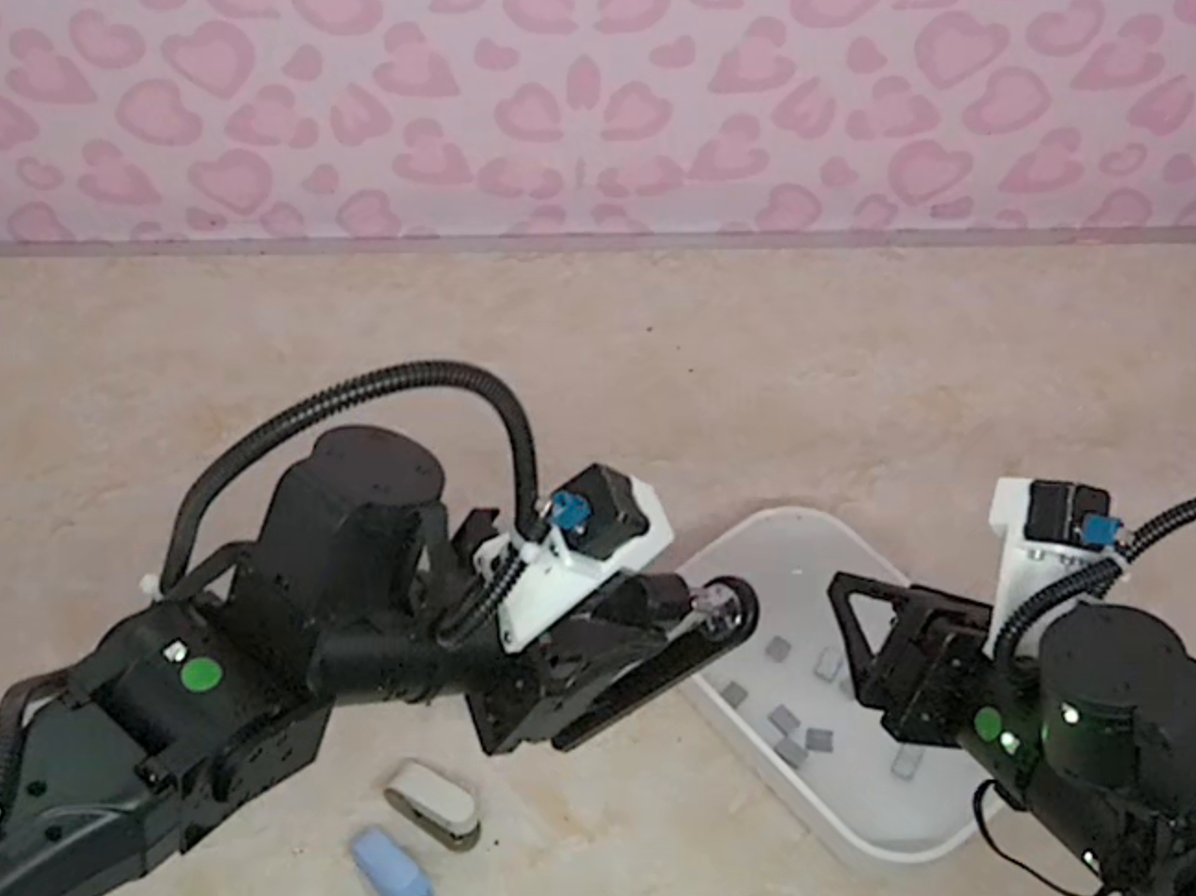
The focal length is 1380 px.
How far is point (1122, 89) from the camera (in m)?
1.15
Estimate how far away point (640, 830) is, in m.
0.91
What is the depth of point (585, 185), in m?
1.23
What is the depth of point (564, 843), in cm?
89.3
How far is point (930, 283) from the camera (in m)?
1.21
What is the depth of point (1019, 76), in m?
1.14
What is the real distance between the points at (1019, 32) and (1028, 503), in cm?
56.4
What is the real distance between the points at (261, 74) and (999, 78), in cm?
60.6
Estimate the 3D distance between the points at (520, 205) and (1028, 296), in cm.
45.1
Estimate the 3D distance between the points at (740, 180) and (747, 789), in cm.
53.9
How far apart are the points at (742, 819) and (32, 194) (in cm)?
79.9
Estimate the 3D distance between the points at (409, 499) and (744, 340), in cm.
66.1
